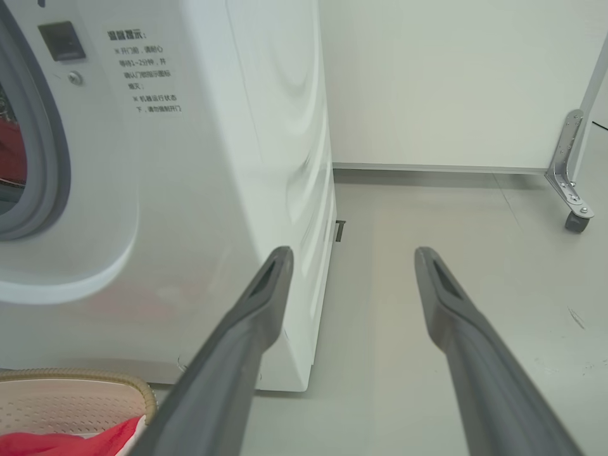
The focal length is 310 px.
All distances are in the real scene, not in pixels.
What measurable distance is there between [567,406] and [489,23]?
675 millimetres

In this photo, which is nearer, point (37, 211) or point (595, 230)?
point (37, 211)

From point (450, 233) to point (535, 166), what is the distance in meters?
0.294

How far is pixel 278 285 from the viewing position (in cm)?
9.0

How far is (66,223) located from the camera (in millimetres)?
303

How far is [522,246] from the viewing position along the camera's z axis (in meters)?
0.610

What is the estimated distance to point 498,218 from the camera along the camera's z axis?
0.693 m

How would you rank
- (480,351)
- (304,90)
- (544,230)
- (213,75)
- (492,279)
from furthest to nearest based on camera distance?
(544,230) > (492,279) > (304,90) > (213,75) > (480,351)

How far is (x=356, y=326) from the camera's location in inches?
20.38

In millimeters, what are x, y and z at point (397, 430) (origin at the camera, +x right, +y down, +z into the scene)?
(121, 268, 376)

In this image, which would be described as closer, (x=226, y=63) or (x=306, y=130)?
(x=226, y=63)

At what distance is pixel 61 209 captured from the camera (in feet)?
0.964

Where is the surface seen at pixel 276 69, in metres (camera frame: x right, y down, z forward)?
(-0.026, -0.154, 0.316)

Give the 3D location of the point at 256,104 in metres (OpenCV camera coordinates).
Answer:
(-0.037, -0.098, 0.261)

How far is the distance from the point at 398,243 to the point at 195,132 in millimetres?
549

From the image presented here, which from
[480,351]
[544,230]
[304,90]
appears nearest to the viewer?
[480,351]

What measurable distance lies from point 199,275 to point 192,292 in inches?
1.07

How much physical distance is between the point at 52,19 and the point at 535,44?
2.465ft

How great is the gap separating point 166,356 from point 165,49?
0.343m

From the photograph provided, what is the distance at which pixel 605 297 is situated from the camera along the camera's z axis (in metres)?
0.476

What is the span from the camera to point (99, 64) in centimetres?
21.0

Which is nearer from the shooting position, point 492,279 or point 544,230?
point 492,279

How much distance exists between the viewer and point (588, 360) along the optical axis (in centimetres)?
39.6
